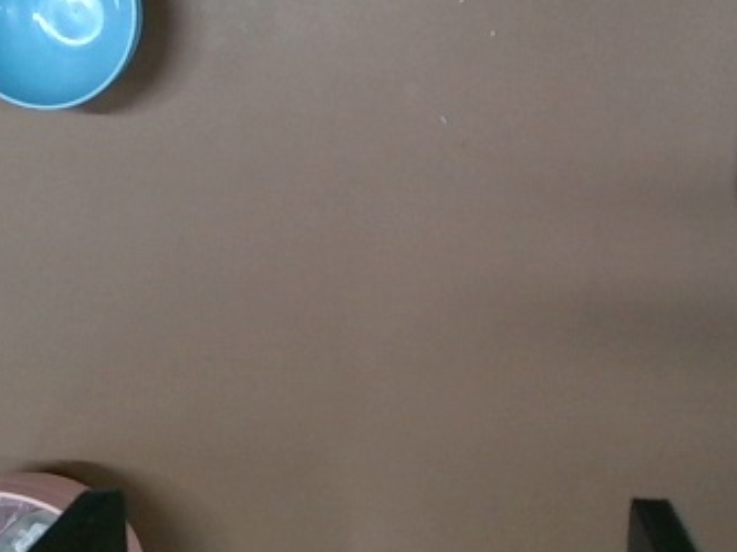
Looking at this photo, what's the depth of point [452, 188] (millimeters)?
Approximately 627 mm.
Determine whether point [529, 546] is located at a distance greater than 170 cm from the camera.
No.
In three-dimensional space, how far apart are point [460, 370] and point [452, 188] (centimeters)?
About 14.2 cm, straight-line.
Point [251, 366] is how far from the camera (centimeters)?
Approximately 67.9 cm.
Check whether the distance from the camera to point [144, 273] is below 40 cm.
No.
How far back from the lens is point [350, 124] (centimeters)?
It's roughly 62.5 cm from the lens.
